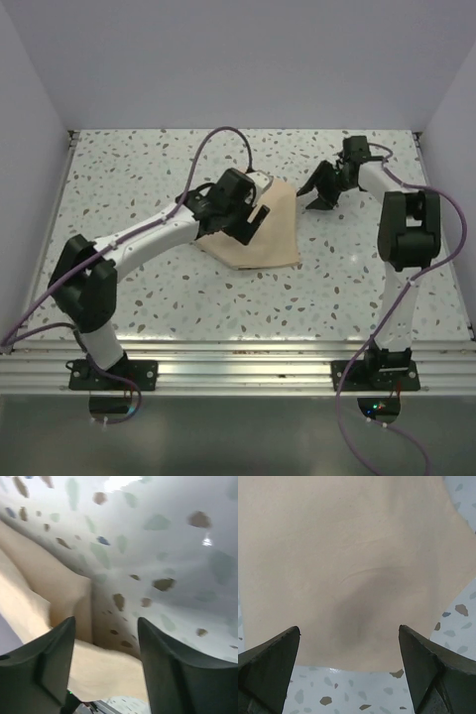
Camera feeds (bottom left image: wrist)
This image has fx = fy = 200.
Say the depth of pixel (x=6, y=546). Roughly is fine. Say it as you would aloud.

nineteen centimetres

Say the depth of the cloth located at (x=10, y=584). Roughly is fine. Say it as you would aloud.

seventeen centimetres

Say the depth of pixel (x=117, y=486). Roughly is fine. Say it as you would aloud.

twelve centimetres

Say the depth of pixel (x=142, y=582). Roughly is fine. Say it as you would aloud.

fifteen centimetres

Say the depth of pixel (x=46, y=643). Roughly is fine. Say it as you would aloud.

nine centimetres

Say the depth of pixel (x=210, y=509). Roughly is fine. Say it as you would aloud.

ten centimetres

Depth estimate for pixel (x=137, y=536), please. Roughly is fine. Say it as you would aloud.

thirteen centimetres

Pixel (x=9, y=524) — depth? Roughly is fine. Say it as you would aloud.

twenty-three centimetres

